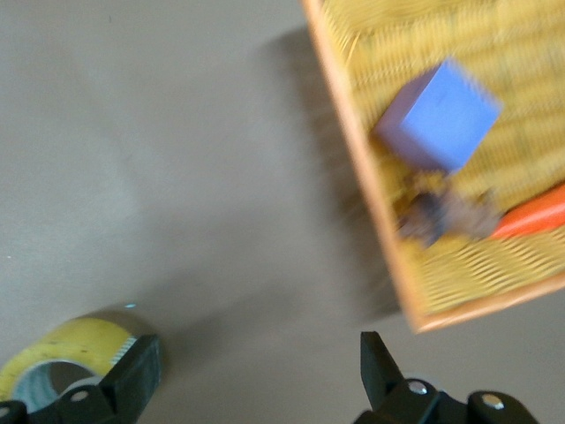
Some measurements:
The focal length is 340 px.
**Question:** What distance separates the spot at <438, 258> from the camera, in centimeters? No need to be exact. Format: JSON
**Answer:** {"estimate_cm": 32}

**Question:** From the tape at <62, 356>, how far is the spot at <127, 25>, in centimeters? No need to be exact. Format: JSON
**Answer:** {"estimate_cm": 28}

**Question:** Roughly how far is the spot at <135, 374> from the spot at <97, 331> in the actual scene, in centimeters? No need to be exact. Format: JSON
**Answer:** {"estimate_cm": 21}

